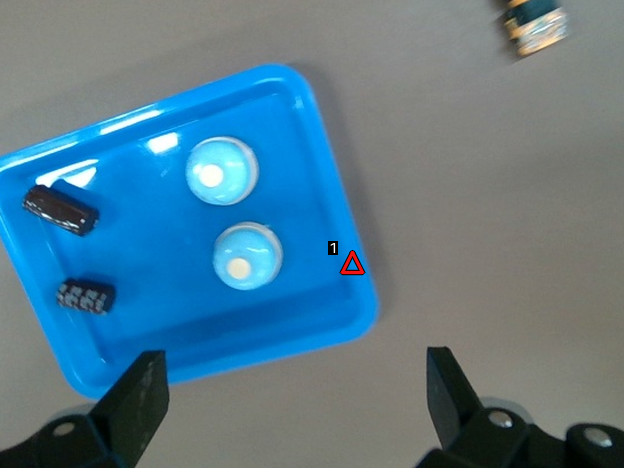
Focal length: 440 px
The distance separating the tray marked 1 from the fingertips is 9 inches.
